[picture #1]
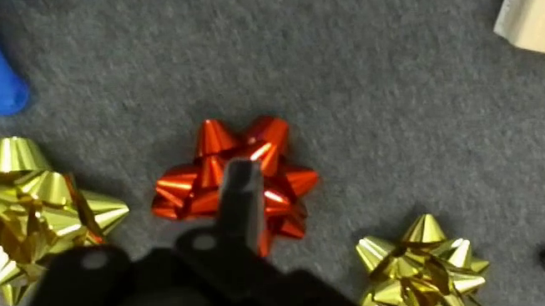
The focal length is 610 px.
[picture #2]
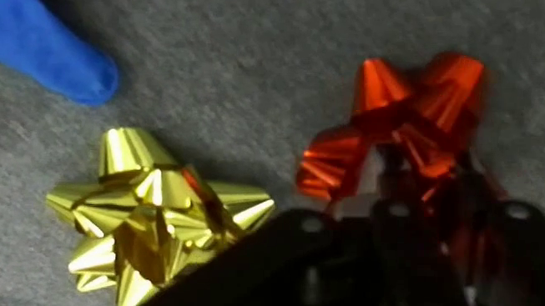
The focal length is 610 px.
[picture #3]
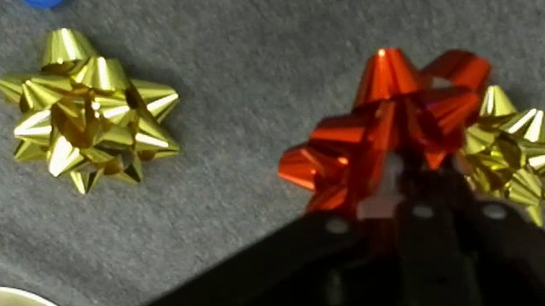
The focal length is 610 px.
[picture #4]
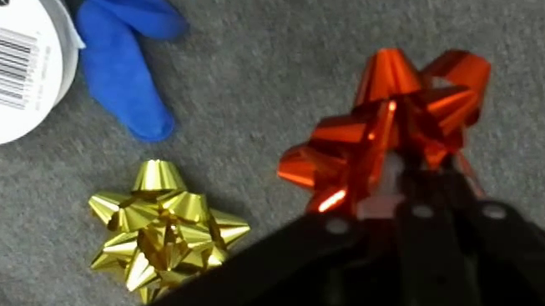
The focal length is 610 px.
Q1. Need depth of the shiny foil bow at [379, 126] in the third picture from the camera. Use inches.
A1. The z-distance from the camera to the shiny foil bow at [379, 126] in the third picture is 6.1 inches.

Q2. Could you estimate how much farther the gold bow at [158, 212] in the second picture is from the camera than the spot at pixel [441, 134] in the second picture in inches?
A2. The range offset of the gold bow at [158, 212] in the second picture beyond the spot at pixel [441, 134] in the second picture is 1.2 inches.

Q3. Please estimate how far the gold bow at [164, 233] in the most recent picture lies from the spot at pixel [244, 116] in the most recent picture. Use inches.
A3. Measured in 3D, the distance from the gold bow at [164, 233] in the most recent picture to the spot at pixel [244, 116] in the most recent picture is 2.4 inches.

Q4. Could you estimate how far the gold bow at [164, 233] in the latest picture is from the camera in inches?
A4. The scene depth at the gold bow at [164, 233] in the latest picture is 10.6 inches.

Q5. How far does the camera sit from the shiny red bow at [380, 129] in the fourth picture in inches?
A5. The range from the camera to the shiny red bow at [380, 129] in the fourth picture is 6.1 inches.

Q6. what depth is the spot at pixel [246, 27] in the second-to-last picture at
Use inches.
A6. The distance from the camera to the spot at pixel [246, 27] in the second-to-last picture is 9.6 inches.

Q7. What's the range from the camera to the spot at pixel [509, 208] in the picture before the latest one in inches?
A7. Measured from the camera, the spot at pixel [509, 208] in the picture before the latest one is 5.0 inches away.

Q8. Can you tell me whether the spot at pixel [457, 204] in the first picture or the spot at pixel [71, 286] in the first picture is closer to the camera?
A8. Of the spot at pixel [457, 204] in the first picture and the spot at pixel [71, 286] in the first picture, the camera is closer to the spot at pixel [71, 286] in the first picture.

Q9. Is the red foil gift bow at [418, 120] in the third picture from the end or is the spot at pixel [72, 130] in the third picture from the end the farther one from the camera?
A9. Between the red foil gift bow at [418, 120] in the third picture from the end and the spot at pixel [72, 130] in the third picture from the end, the more distant from the lens is the spot at pixel [72, 130] in the third picture from the end.

